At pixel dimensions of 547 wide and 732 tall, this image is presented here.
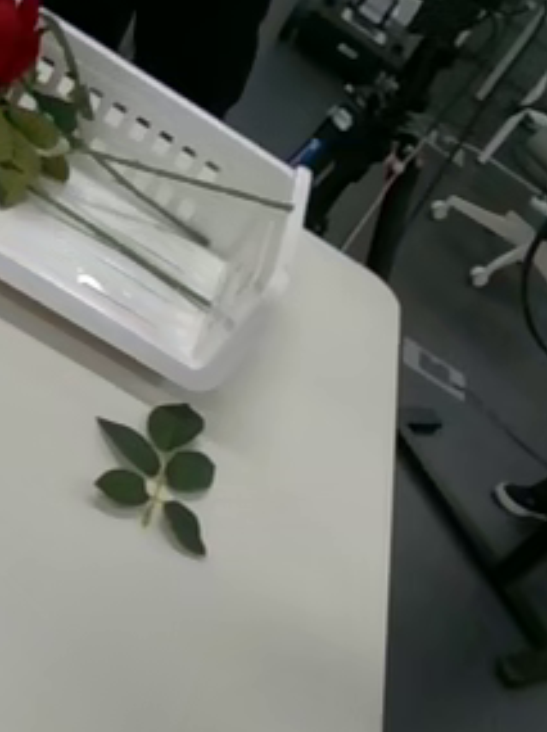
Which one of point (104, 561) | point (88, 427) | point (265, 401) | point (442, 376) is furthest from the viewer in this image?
point (442, 376)

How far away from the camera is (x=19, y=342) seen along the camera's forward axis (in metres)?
0.73

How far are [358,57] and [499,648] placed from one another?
9.294 feet

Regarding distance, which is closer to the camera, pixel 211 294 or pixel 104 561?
pixel 104 561

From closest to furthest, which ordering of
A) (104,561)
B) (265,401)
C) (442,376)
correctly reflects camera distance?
(104,561)
(265,401)
(442,376)

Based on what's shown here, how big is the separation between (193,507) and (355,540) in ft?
0.49

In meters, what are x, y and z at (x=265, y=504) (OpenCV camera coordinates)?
(-0.006, 0.105, 0.755)

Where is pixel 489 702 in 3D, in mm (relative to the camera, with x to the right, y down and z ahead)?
(447, 700, 2081)

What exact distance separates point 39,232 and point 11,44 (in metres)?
0.16

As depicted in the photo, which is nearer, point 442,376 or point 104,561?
point 104,561

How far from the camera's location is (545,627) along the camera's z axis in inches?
91.10

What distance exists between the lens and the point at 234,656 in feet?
2.04

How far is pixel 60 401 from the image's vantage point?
0.71m

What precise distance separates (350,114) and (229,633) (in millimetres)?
976

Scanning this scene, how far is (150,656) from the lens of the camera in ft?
1.91

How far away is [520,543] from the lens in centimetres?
246.1

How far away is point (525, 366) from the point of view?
3.34 meters

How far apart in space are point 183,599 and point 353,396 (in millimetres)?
361

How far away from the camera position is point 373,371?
1.01 meters

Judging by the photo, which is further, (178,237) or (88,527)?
(178,237)

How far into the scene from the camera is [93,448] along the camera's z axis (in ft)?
2.27

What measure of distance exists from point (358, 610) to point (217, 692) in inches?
6.53

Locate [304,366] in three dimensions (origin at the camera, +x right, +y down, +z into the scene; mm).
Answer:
(27, 2, 943)
